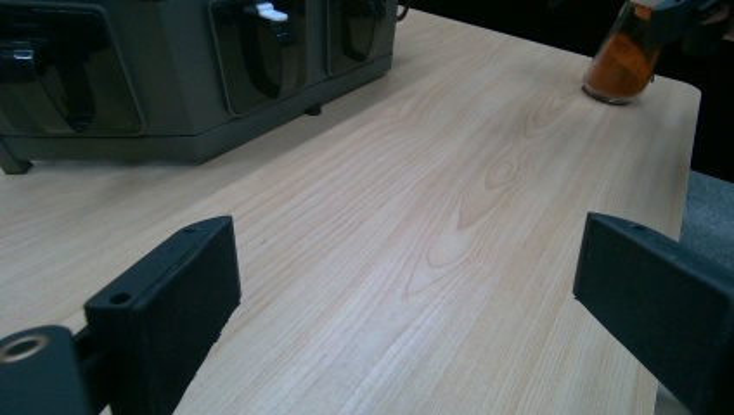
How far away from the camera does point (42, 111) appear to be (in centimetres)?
24.7

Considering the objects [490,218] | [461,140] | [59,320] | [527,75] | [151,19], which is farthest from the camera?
[527,75]

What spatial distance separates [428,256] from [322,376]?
0.102m

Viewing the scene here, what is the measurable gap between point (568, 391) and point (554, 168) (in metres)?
0.215

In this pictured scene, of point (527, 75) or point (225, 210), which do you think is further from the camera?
point (527, 75)

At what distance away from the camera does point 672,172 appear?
35.5cm

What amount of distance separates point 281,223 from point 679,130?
0.457 meters

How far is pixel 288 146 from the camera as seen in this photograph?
0.333 m

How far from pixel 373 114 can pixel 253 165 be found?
0.145m

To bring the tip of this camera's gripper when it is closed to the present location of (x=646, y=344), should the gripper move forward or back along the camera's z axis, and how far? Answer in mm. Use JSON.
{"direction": "back", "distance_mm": 36}

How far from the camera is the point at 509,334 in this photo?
0.206 meters

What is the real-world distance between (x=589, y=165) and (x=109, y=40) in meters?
0.394

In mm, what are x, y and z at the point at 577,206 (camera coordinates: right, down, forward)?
(169, -2, 300)

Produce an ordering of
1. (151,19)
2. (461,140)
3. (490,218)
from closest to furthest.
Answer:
1. (151,19)
2. (490,218)
3. (461,140)

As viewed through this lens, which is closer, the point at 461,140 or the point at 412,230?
the point at 412,230

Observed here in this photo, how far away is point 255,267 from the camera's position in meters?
0.226

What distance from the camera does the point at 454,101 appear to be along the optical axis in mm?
435

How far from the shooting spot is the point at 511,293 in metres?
0.228

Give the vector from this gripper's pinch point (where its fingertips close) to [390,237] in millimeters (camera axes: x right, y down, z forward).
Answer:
(6, 12, 142)

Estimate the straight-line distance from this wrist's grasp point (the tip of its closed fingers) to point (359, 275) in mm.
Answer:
120

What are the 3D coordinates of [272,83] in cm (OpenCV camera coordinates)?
(-7.7, -10.1, 30.4)

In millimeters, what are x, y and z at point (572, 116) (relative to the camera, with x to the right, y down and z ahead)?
(236, -106, 431)

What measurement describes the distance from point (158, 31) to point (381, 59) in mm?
276

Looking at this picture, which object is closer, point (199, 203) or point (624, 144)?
point (199, 203)

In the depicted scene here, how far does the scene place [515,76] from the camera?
514 mm

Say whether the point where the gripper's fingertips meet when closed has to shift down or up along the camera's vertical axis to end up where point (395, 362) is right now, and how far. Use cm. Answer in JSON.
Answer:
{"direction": "down", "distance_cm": 7.0}

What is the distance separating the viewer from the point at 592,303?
9.1cm
